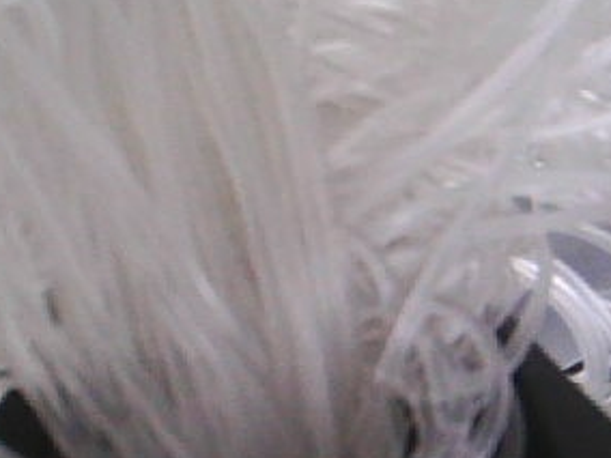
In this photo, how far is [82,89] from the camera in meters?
0.140

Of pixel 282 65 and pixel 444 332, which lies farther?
pixel 282 65

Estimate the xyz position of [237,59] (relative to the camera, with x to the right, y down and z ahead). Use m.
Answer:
(-0.009, -0.022, 0.133)

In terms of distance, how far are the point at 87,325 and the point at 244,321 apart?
15mm

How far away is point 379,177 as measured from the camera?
15.5cm

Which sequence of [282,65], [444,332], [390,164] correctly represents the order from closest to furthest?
[444,332] → [282,65] → [390,164]

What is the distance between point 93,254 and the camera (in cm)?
10.8

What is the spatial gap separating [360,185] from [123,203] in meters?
0.051

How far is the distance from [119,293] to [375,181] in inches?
2.32

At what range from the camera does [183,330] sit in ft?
0.326

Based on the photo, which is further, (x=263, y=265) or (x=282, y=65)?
(x=282, y=65)

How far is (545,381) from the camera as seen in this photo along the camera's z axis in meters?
0.096

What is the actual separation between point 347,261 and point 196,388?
25mm

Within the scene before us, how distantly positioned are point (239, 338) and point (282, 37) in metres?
0.055

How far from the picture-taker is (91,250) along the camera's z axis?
0.108 metres

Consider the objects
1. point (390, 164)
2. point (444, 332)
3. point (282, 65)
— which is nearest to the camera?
point (444, 332)

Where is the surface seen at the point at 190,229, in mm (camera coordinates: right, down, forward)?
(-12, 0, 112)

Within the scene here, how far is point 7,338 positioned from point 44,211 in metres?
0.017

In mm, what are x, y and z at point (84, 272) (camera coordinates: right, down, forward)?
(-22, 4, 107)

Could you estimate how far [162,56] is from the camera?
13.2cm

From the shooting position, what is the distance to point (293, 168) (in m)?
0.117

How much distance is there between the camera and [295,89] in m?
0.130

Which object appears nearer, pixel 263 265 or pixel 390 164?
pixel 263 265
